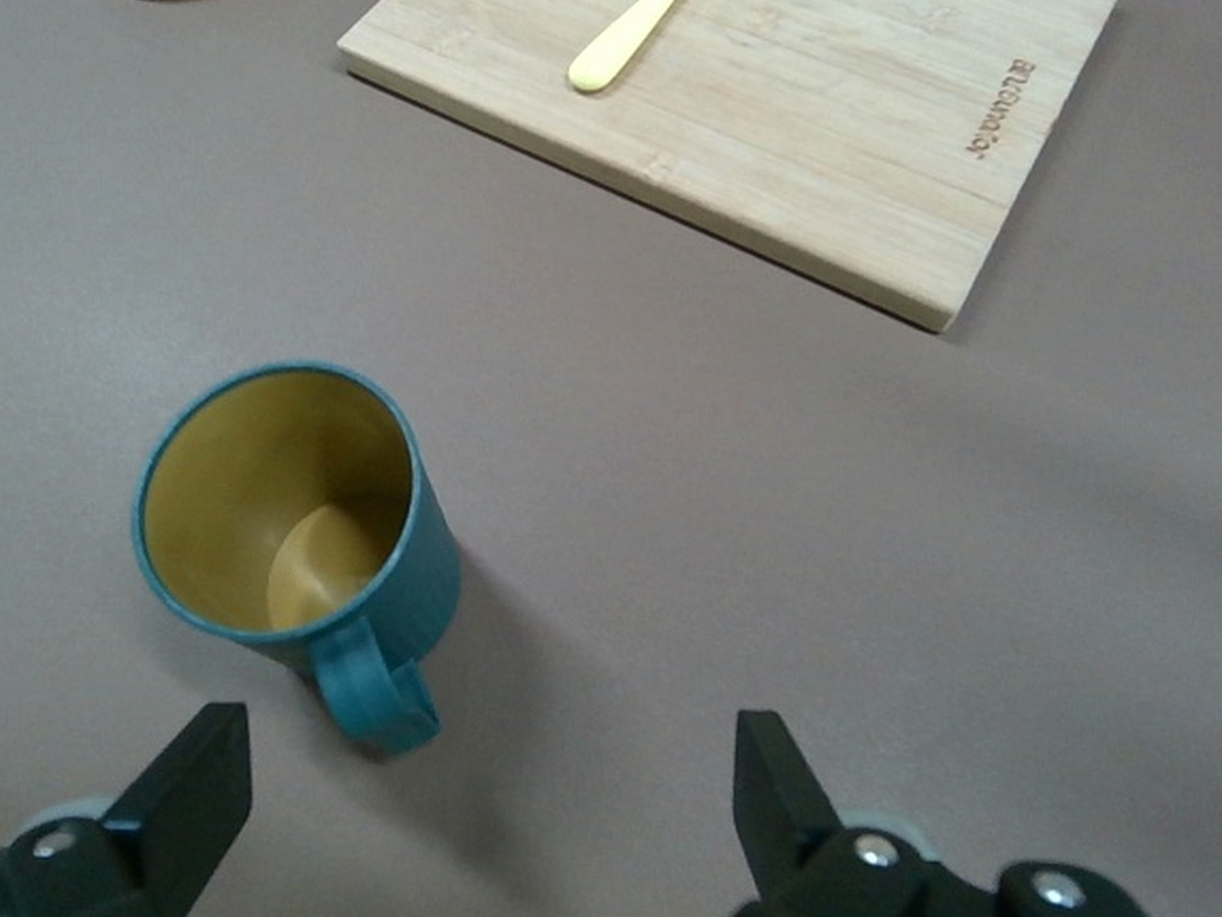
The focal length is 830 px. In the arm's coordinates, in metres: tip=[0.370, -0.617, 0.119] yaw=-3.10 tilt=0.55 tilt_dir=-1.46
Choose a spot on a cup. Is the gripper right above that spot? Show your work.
Cup: at (291, 534)
Where the gripper would land: (535, 793)
Error right in the image ≈ -0.094 m
Error up in the image ≈ 0.094 m
Image right, in the arm's axes = (cos(yaw), sin(yaw)) = (cos(-3.10), sin(-3.10)) = (-0.999, -0.042)
Image up, in the arm's axes = (-sin(yaw), cos(yaw)) = (0.042, -0.999)
Move = error right × image right + error up × image up = -0.094 × (-0.999, -0.042) + 0.094 × (0.042, -0.999) = (0.098, -0.090) m
New position = tip + move = (0.370, -0.617) + (0.098, -0.090) = (0.468, -0.707) m
Length of the move = √(0.098² + (-0.090)²) = 0.133 m
Lined up (within 0.02 m)? 0.133 ≥ 0.02, so no
